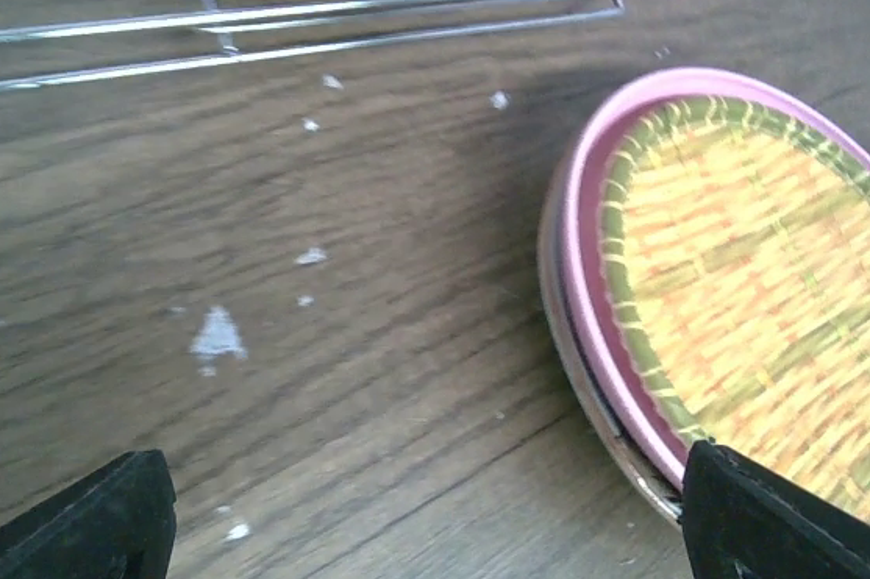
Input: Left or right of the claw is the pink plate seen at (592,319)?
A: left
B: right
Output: B
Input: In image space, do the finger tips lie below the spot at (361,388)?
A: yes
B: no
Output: A
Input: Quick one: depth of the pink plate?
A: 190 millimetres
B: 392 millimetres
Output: A
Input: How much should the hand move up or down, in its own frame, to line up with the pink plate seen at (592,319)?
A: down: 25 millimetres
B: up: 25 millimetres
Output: A
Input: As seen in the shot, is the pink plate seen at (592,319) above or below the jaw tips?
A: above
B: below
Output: A
